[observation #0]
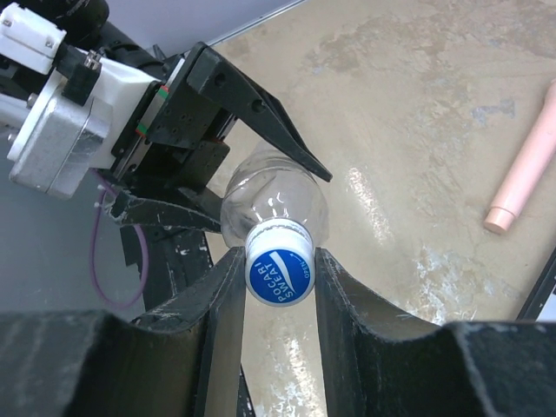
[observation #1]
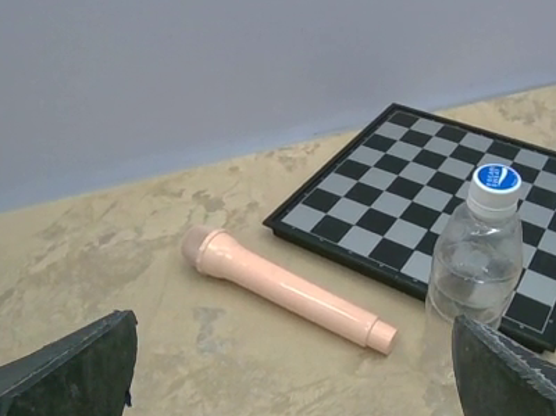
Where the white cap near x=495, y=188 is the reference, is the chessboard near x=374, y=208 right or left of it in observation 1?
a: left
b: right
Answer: a
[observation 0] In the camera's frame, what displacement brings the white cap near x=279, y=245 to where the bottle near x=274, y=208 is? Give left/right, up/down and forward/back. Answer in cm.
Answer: Left by 0.3 cm, up by 1.5 cm and forward by 3.6 cm
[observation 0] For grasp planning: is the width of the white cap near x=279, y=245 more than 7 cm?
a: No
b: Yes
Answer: a
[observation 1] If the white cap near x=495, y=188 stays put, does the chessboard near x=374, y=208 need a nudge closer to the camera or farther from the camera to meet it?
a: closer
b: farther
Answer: a
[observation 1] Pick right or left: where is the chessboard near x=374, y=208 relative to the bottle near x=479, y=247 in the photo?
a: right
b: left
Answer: b
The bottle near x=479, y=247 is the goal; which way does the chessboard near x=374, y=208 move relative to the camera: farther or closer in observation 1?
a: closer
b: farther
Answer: a
